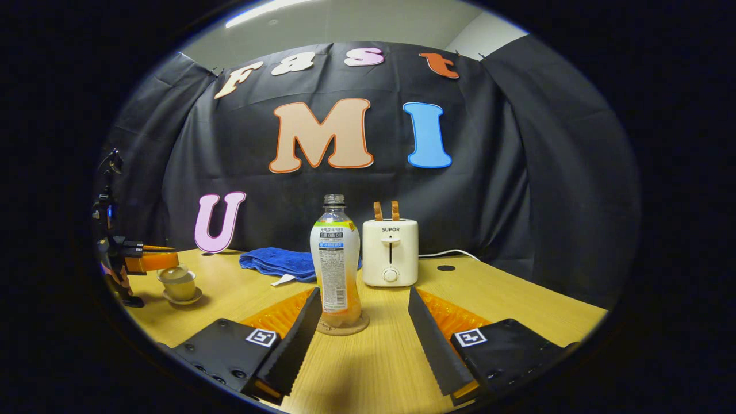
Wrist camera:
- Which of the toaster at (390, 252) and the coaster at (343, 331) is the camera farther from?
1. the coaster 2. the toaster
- 2.
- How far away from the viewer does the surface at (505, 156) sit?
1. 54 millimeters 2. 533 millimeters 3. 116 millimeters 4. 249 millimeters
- 2.
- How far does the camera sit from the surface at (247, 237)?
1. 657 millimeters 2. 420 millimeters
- 1.
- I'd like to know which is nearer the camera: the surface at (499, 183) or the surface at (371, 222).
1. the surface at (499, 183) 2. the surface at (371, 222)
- 2.
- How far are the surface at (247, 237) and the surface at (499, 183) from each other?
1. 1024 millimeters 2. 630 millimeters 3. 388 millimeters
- 1.
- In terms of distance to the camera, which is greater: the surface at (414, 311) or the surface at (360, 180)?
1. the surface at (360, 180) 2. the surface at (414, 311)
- 1.
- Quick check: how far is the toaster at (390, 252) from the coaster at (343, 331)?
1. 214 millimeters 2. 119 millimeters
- 1.
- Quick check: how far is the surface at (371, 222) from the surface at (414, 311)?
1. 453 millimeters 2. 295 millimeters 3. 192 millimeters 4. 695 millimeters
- 2.
